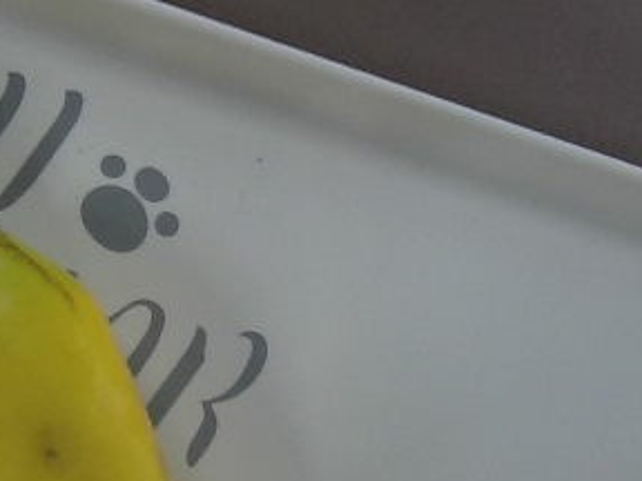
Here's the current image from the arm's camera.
Input: What's the distance to pixel (114, 448) from the camera position in cm? Leave out the unit.
Output: 16.0
Input: Estimate how far pixel (114, 448) lies from pixel (261, 355) in the physical scene. Measure in cm. Leave out the unit.
Output: 6.2
Input: Is pixel (146, 197) set back farther from the camera than pixel (134, 470)? Write 1 for yes and 0 for no.
Output: 1
Input: distance from camera to pixel (261, 355) in cm? Leave out the unit.
Output: 21.9
Input: Has pixel (502, 259) got more than 9.4 centimeters of space between it and the camera? Write 1 for yes and 0 for no.
Output: 1
Input: What's the camera depth reading for pixel (152, 5) in cm? Leave out the unit.
Output: 21.3
Input: Camera distance of pixel (32, 241) in cm? Leave out the unit.
Output: 20.8
